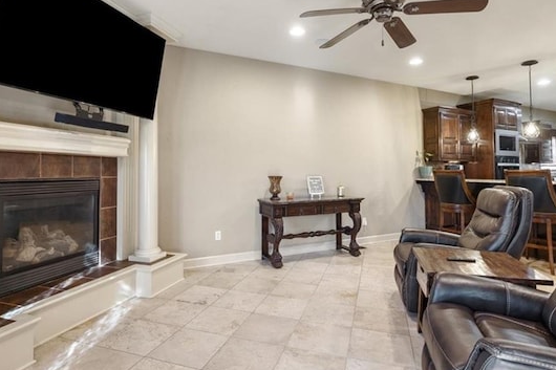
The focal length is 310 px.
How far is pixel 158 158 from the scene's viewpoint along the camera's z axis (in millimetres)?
3561

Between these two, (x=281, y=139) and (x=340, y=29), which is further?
(x=281, y=139)

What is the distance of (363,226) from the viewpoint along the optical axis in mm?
5023

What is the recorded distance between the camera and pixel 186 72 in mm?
3696

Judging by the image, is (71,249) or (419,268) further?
(71,249)

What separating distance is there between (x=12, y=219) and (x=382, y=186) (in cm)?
470

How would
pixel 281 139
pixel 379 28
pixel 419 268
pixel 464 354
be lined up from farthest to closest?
pixel 281 139 → pixel 379 28 → pixel 419 268 → pixel 464 354

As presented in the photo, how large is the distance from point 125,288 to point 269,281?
1389mm

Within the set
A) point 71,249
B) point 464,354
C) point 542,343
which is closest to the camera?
point 464,354

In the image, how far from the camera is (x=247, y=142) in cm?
409

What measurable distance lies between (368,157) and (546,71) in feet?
9.54

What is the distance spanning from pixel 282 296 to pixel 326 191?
212cm

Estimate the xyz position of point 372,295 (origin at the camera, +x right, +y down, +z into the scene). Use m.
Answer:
(0.88, 1.02, 2.99)

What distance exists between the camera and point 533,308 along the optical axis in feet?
5.26

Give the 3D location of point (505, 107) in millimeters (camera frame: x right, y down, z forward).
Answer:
(4094, -1409, 5796)

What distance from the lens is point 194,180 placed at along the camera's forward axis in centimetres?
379

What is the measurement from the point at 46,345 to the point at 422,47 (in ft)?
15.1

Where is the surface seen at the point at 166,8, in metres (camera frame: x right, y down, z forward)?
(-1.05, -1.65, 2.86)

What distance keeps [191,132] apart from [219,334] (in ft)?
7.74

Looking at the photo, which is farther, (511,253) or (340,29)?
(340,29)

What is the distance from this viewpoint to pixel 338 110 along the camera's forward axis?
4.79m

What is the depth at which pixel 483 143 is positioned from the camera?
19.0 feet

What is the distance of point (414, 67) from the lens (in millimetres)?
4526
